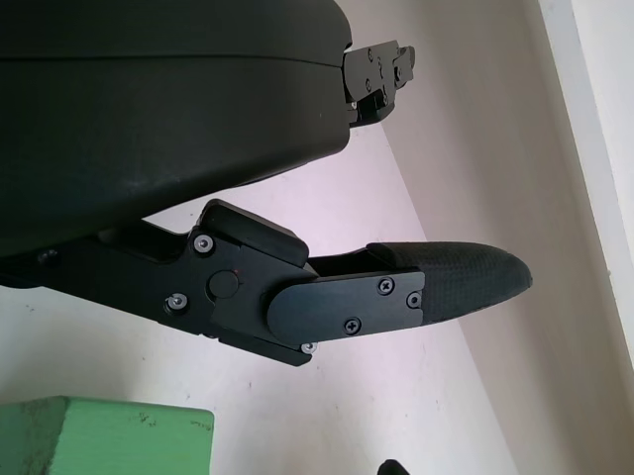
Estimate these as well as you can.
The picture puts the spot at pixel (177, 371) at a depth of 7 inches.
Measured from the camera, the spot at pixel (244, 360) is 9 inches away.
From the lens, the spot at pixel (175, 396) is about 7 inches away.
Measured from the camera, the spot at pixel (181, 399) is 7 inches away.
